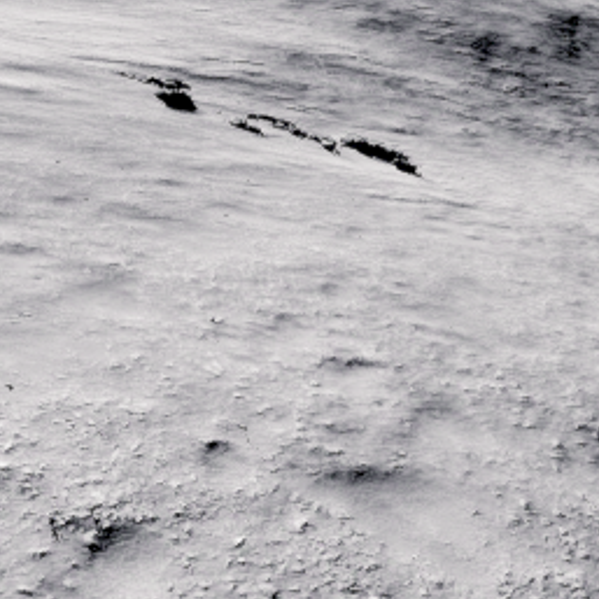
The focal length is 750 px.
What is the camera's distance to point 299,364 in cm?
847

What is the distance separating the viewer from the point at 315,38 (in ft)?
127

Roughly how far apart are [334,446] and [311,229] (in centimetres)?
586

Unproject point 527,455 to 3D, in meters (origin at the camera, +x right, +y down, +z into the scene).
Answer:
(2.48, 1.65, 7.96)

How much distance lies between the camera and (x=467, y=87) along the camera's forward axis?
126ft

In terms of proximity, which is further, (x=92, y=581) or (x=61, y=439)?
(x=61, y=439)

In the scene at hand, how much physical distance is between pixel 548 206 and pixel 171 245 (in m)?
13.5

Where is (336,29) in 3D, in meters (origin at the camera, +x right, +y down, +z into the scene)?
(2.32, -16.03, 42.80)

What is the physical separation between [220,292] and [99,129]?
741 cm

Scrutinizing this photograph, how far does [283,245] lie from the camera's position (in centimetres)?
1151

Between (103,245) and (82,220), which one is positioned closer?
(103,245)

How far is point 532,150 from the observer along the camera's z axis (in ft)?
97.6

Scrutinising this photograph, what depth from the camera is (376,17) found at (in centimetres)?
4781

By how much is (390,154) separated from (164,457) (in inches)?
629

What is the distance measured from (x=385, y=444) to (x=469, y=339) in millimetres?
3127

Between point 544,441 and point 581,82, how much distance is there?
44583 millimetres

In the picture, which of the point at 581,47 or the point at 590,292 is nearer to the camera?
the point at 590,292

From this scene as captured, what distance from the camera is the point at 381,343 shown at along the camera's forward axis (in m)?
9.39

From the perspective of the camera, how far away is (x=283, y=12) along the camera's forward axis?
44.1 metres

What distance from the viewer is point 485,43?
48.9 meters

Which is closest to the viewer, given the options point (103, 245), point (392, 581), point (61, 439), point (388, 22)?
point (392, 581)

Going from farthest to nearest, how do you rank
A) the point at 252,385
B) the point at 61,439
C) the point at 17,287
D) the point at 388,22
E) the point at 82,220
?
the point at 388,22 → the point at 82,220 → the point at 17,287 → the point at 252,385 → the point at 61,439

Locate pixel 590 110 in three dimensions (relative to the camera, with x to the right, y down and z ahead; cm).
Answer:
(1750, -1136, 4250)
